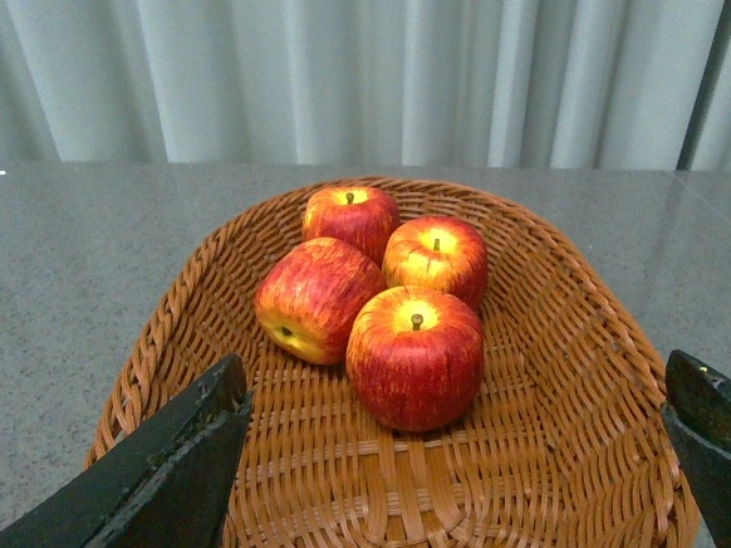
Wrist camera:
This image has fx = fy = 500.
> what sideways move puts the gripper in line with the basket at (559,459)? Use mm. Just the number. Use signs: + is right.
+66
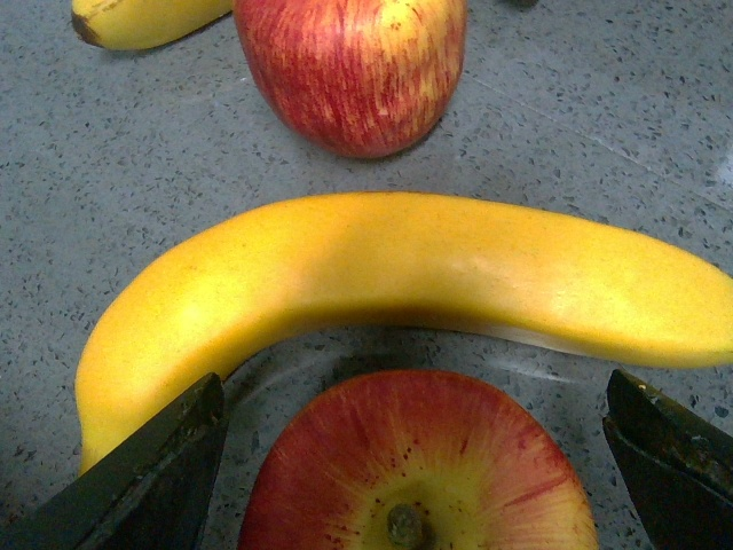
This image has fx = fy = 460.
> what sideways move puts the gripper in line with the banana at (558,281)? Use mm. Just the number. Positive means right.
+38
